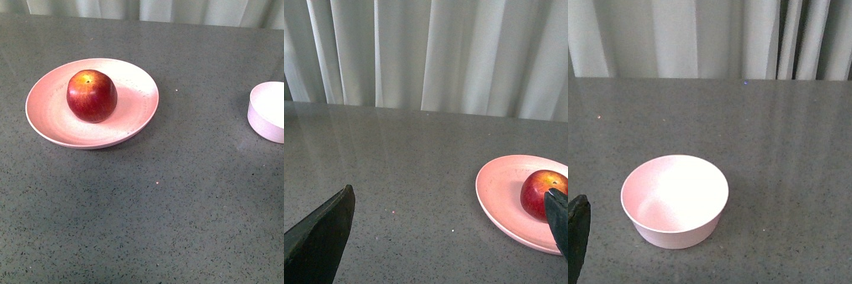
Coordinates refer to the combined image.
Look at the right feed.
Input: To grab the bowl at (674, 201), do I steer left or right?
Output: left
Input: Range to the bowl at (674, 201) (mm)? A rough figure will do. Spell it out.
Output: four hundred twenty-four millimetres
